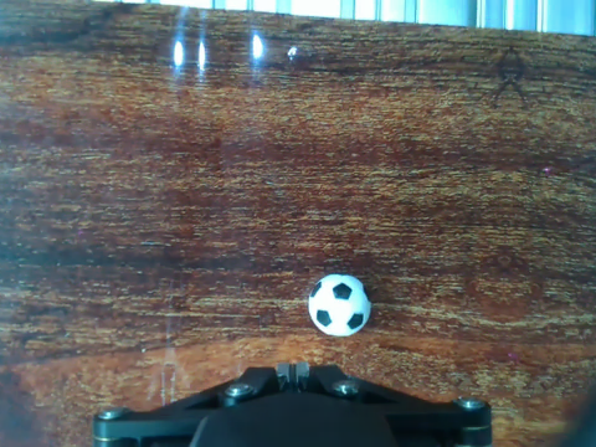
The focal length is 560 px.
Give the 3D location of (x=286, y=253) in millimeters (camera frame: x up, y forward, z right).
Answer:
(-18, 339, -7)

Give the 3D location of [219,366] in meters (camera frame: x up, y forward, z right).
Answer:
(-0.085, 0.334, -0.047)

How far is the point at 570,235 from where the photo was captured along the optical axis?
349 millimetres

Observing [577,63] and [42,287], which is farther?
[577,63]

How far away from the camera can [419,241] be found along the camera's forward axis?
0.344m

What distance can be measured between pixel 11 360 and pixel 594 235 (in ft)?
1.173

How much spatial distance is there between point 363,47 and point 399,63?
24 mm

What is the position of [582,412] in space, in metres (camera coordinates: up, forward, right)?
(-0.116, 0.345, 0.175)

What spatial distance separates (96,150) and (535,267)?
0.276 meters

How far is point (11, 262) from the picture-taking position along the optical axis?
33.0 cm

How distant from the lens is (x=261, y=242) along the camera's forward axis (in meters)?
0.338

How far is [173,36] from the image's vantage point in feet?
1.114

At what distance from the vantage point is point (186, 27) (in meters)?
0.340

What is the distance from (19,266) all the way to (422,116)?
0.257 m

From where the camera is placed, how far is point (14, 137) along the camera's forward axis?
33.2 centimetres

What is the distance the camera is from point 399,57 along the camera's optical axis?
13.67 inches

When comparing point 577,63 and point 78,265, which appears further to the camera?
point 577,63

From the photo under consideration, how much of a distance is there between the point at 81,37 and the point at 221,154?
10.8cm

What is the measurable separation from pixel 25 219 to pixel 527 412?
321 millimetres

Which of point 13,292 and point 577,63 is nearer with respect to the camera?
point 13,292

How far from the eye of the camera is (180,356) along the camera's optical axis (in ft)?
1.095
